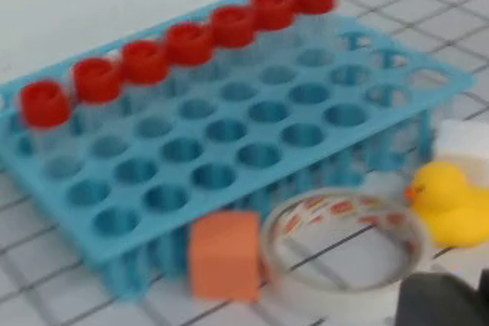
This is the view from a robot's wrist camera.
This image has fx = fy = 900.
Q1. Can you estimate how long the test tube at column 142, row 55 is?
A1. approximately 3.8 cm

